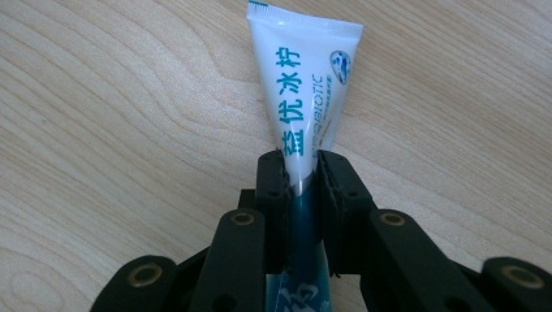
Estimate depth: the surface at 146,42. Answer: roughly 128 millimetres
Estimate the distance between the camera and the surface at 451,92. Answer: roughly 124 millimetres
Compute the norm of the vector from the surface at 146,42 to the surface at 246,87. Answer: roughly 51 millimetres
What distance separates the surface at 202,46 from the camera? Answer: roughly 127 millimetres
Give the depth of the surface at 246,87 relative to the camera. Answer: roughly 125 millimetres
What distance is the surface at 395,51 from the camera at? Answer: roughly 126 millimetres
